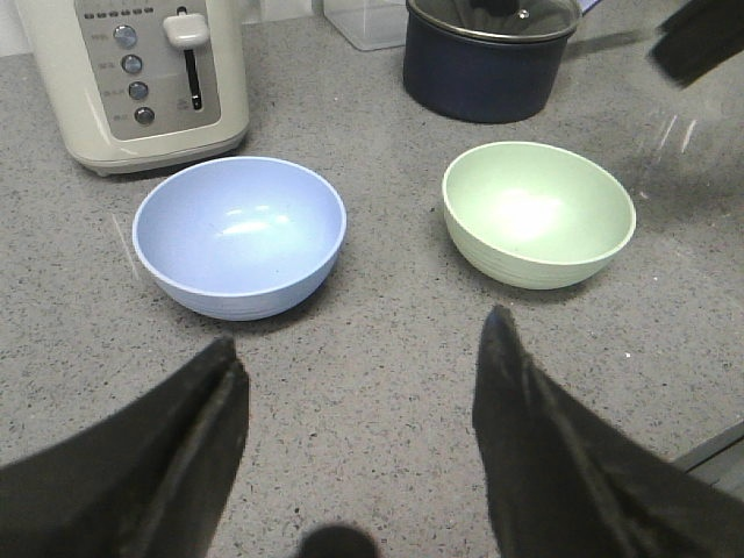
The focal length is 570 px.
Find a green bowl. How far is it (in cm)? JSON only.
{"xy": [536, 214], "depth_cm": 46.1}
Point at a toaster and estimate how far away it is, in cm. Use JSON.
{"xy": [143, 76], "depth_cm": 41.2}
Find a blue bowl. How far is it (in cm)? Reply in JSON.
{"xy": [238, 235], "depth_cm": 42.0}
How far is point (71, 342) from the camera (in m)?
0.361
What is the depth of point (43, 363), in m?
0.349
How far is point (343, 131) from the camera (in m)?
0.545
